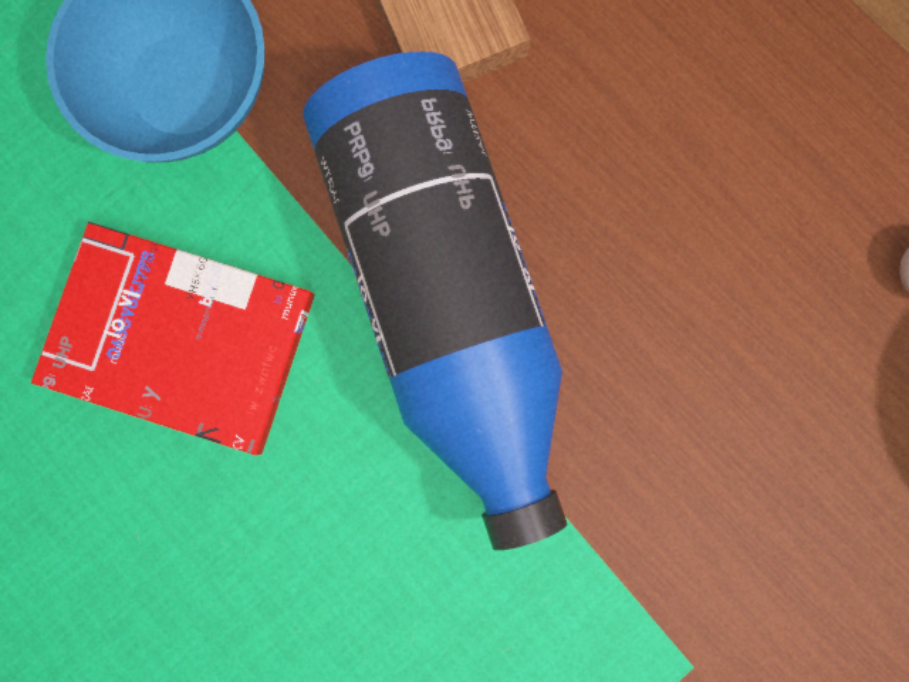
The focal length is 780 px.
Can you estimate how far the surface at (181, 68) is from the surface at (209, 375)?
approximately 13.6 cm
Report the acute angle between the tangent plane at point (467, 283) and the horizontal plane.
approximately 12°
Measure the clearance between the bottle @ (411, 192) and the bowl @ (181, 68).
approximately 2.2 cm
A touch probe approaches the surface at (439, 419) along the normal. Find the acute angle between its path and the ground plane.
approximately 46°
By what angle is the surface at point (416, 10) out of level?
approximately 0°
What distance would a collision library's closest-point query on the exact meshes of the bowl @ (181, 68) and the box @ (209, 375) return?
approximately 3.1 cm
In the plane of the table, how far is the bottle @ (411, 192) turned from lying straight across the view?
approximately 71°
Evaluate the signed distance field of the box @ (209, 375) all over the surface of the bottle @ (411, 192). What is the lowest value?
approximately 2.5 cm
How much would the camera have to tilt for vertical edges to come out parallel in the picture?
approximately 85°
